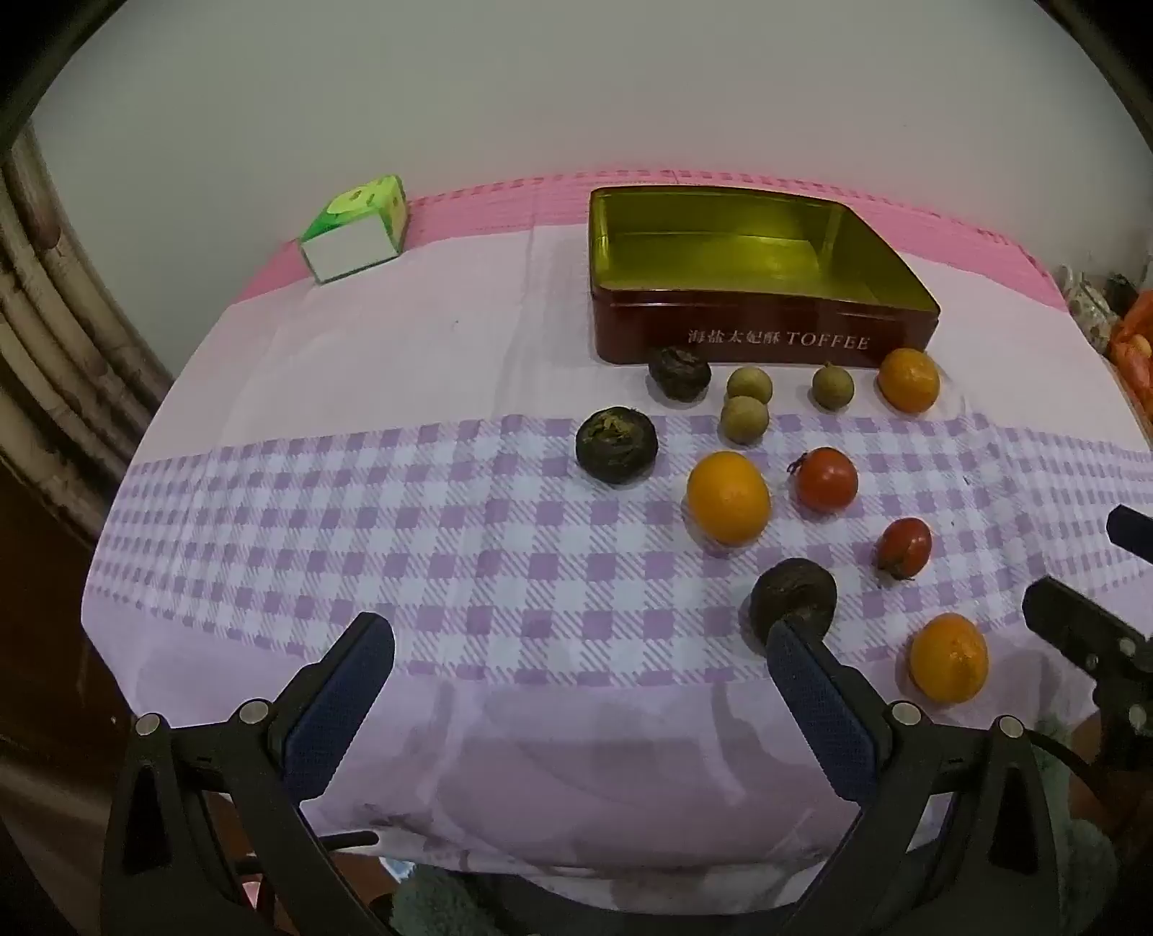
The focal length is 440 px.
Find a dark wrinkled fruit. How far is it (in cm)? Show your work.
Pixel: (618, 437)
Edges: (588, 472), (645, 415)
Size in the image = √((645 - 588)² + (472 - 415)²) = 81 px
Actual size ≈ 3.8 cm
Depth = focal length · actual size / size in the image = 440 · 3.8 / 81 = 20.6 cm
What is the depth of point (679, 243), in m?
0.332
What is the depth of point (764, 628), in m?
0.152
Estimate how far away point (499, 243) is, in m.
0.359
